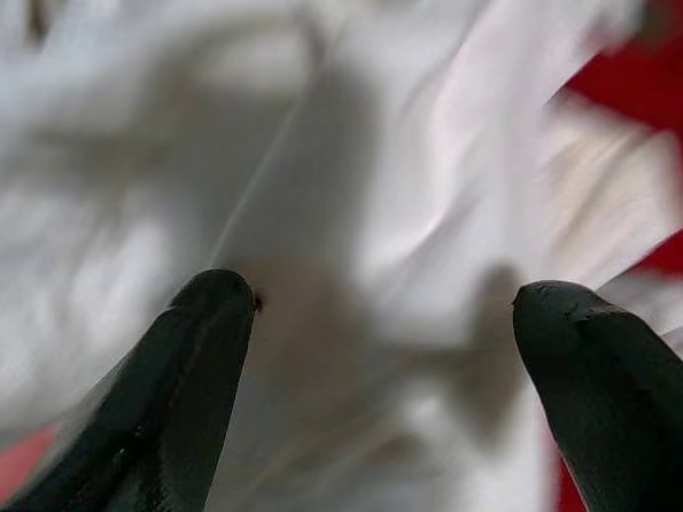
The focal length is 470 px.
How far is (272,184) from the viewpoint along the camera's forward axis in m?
0.114

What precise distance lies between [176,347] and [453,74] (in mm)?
105

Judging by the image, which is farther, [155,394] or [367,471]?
[367,471]

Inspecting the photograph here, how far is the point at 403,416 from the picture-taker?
114 millimetres

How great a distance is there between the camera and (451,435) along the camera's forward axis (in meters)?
0.117

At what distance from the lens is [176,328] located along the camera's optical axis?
7.3cm

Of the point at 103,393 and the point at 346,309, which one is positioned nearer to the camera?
the point at 103,393

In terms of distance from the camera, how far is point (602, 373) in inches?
2.75

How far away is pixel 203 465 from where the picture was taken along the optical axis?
0.076 m

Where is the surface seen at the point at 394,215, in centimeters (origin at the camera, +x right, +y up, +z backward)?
(1.3, 1.0, -11.7)

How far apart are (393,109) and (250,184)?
0.042 metres

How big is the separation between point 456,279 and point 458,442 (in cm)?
4.1

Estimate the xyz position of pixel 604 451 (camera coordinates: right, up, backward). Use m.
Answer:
(0.040, -0.030, -0.070)

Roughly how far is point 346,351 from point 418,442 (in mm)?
31

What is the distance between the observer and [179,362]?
0.220 ft

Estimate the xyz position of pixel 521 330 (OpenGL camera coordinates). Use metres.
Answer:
(0.039, -0.016, -0.099)

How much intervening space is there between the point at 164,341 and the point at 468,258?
0.078 m

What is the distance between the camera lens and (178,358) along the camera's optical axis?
2.66 inches

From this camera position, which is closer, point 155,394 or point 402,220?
point 155,394

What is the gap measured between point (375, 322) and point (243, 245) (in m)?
0.036

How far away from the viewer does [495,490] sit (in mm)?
111
